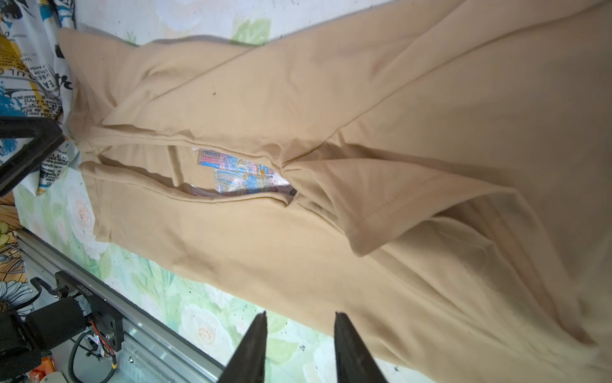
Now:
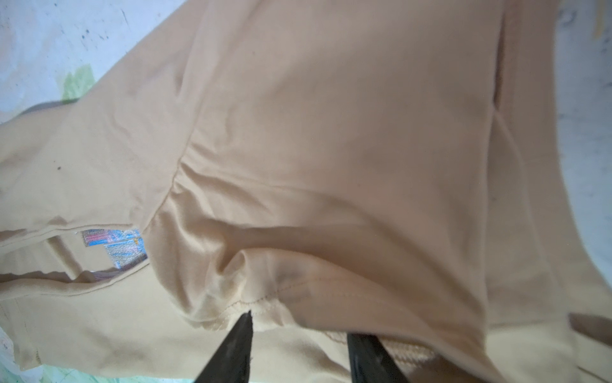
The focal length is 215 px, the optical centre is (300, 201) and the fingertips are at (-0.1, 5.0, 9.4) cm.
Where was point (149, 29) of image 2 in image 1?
[341, 11]
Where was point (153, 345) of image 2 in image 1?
[223, 263]
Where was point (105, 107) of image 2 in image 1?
[284, 62]
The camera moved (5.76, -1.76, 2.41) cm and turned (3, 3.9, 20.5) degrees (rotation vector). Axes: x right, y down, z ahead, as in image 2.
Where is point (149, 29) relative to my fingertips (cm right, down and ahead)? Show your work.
Match in image 1: (341, 11)
Lens distortion: small
With the camera's turn undone = (341, 11) rotated by (-3, -3.9, -20.5) degrees = (261, 30)
Disparity in x = 261 - 149 = 112 px
Pixels from centre = 261 - 300 = -39 px
Depth = (focal length * move right - pixels from centre * move ahead) / disparity = (215 * 5.76 - (-39) * 2.41) / 112 = (1238.4 - (-93.99)) / 112 = 1332.39 / 112 = 11.9 cm
Right of the camera ~ -8.4 cm
Down from the camera ~ -8.9 cm
Offset = (right, down, depth) - fingertips = (-8.4, -8.9, 11.9) - (-0.1, 5.0, 9.4) = (-8.3, -13.9, 2.5) cm
Would the fingertips close on that exact spot? no
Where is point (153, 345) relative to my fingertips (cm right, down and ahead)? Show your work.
Match in image 1: (223, 263)
Lens distortion: small
With the camera's turn undone = (223, 263) rotated by (-3, -3.9, -20.5) degrees = (235, 304)
Disparity in x = 235 - 153 = 82 px
Pixels from centre = 235 - 300 = -65 px
Depth = (focal length * move right - pixels from centre * move ahead) / disparity = (215 * 5.76 - (-65) * 2.41) / 82 = (1238.4 - (-156.65)) / 82 = 1395.05 / 82 = 17.0 cm
Right of the camera ~ -11.6 cm
Down from the camera ~ 10.6 cm
Offset = (right, down, depth) - fingertips = (-11.6, 10.6, 17.0) - (-0.1, 5.0, 9.4) = (-11.5, 5.6, 7.6) cm
Would the fingertips close on that exact spot? no
